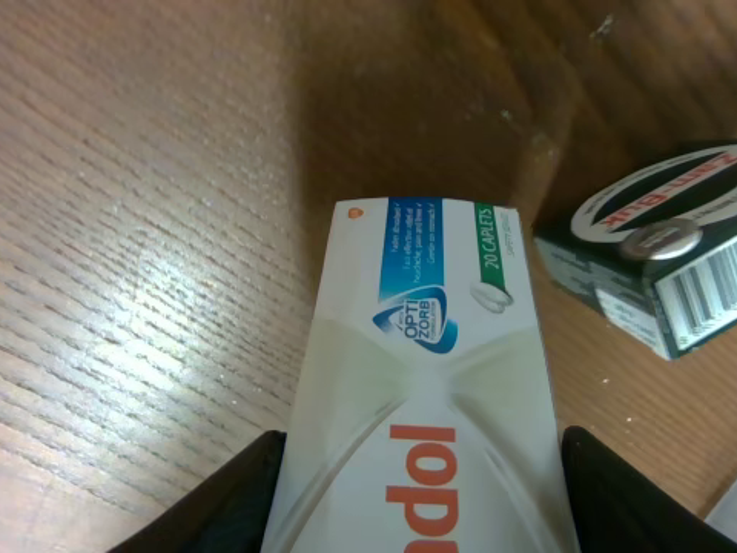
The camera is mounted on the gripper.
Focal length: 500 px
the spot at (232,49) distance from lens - 13.7 cm
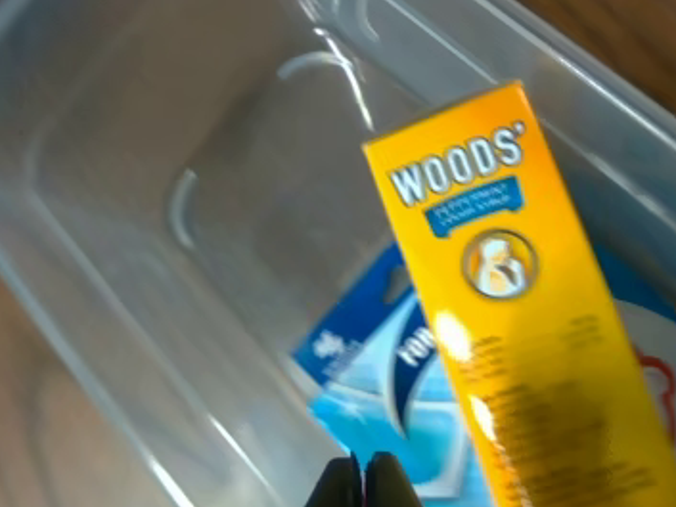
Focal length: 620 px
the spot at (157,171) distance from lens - 27.5 cm
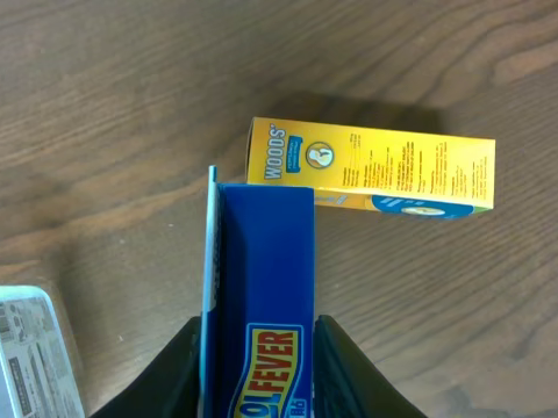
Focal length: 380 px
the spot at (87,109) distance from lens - 28.7 cm
